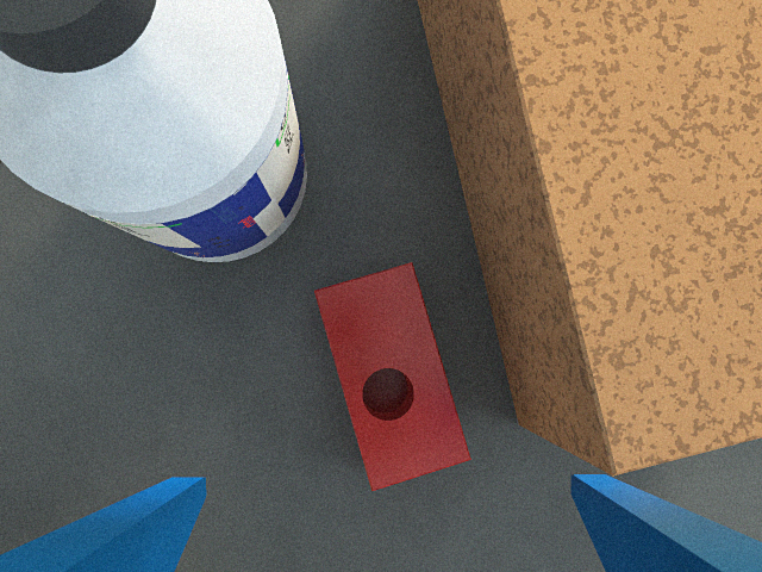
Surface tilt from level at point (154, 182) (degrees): 53
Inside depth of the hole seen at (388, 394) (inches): 0.7
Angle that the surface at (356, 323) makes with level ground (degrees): 0
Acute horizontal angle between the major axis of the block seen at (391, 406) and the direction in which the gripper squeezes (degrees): 74
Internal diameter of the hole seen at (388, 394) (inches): 0.6
